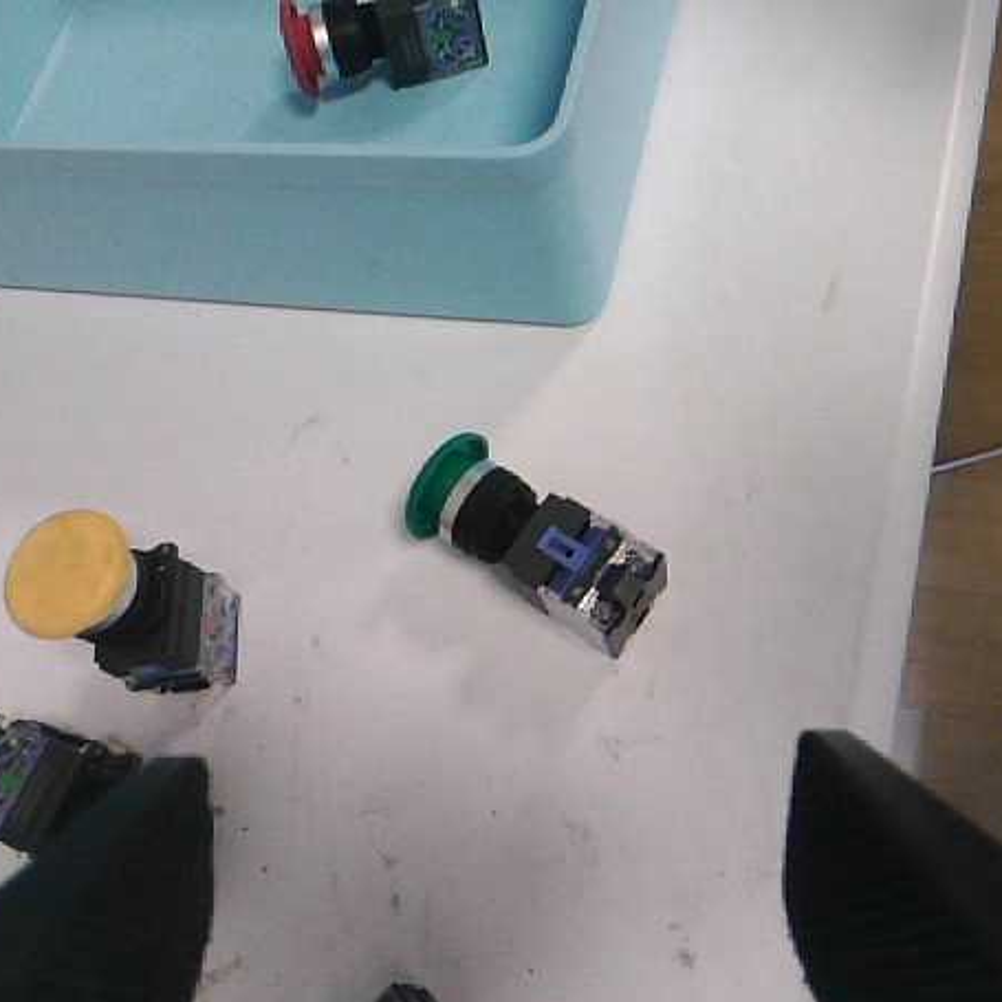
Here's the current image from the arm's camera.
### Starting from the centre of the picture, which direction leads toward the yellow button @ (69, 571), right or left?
left

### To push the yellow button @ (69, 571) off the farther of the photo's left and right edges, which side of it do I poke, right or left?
left

